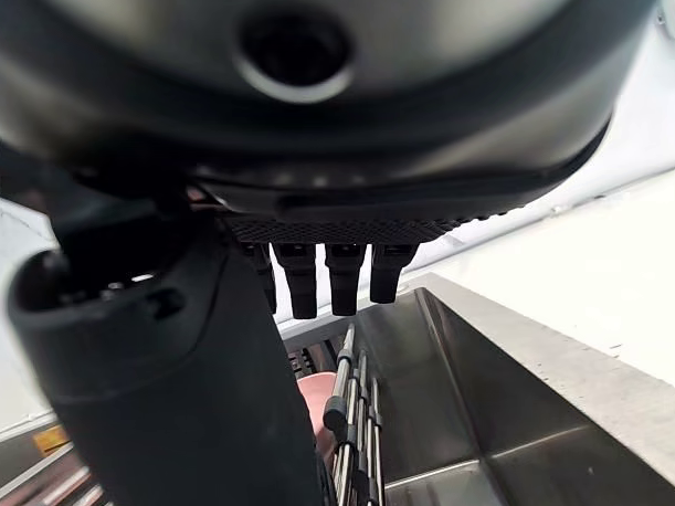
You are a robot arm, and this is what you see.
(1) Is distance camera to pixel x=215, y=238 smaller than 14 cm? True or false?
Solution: true
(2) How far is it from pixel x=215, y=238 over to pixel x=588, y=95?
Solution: 6.5 cm
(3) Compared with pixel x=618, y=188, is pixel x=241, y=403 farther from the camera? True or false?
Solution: false
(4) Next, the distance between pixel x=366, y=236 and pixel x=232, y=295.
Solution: 4.2 cm
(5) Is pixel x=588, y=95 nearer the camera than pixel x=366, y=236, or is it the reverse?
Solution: pixel x=588, y=95
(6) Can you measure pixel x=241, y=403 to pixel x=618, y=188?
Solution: 57.7 cm
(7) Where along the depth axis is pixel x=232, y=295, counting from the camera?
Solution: 6.3 cm
